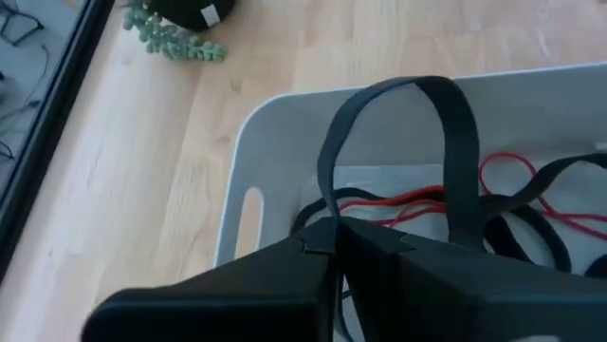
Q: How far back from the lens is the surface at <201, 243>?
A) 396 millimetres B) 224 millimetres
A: B
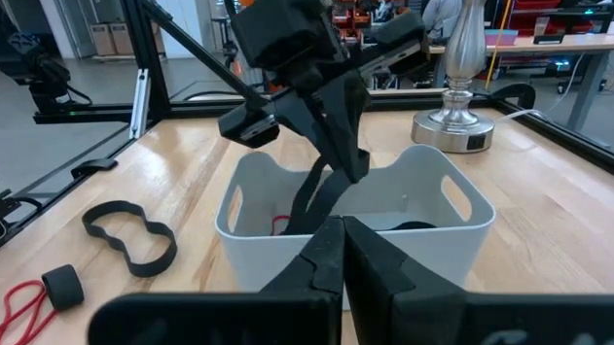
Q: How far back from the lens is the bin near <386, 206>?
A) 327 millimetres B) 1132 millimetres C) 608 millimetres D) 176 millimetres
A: A
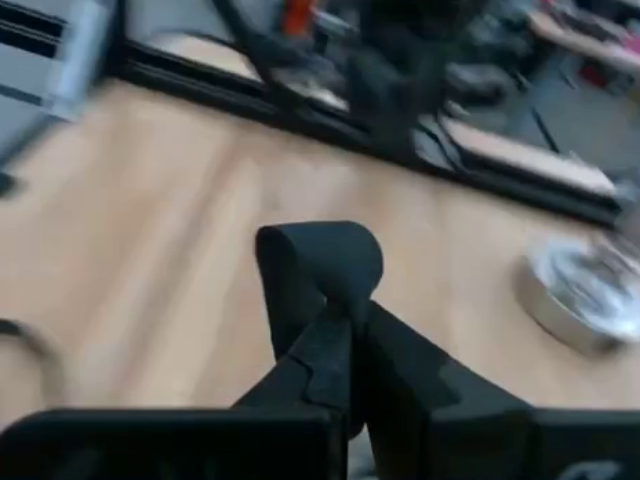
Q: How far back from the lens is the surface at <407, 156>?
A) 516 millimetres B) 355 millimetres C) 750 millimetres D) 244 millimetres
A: A
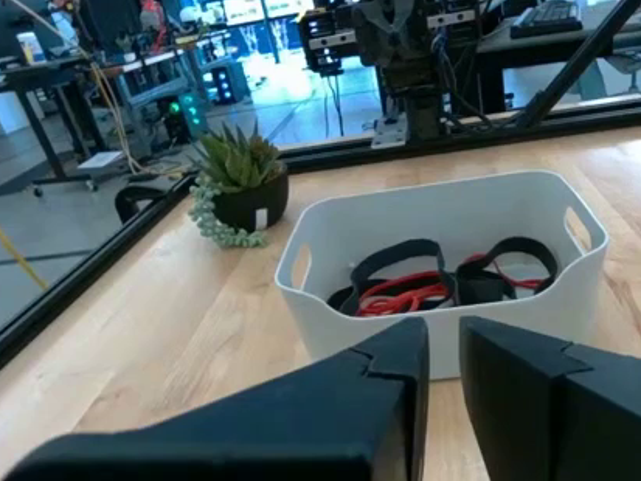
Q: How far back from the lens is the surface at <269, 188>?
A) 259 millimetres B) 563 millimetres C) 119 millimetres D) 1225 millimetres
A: B
